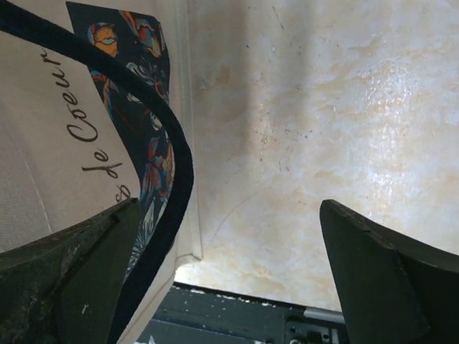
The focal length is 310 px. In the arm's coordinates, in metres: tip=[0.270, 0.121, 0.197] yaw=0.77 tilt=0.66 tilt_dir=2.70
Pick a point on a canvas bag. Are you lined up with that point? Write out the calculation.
Canvas bag: at (47, 204)
Going straight down, the gripper lands at: (278, 135)
Offset right in the picture ≈ -0.070 m
Offset up in the picture ≈ 0.007 m (measured parallel to the ground, though from here the point appears below the landing spot)
Picture right, in the arm's axes = (cos(yaw), sin(yaw)) = (cos(0.77), sin(0.77)) = (0.718, 0.696)
Picture up, in the arm's axes = (-sin(yaw), cos(yaw)) = (-0.696, 0.718)
Move = offset right × picture right + offset up × picture up = -0.070 × (0.718, 0.696) + 0.007 × (-0.696, 0.718) = (-0.055, -0.044) m
Target = tip + move = (0.270, 0.121) + (-0.055, -0.044) = (0.215, 0.077) m
Length of the move = √((-0.055)² + (-0.044)²) = 0.070 m
Lined up (within 0.02 m)? 0.070 ≥ 0.02, so no
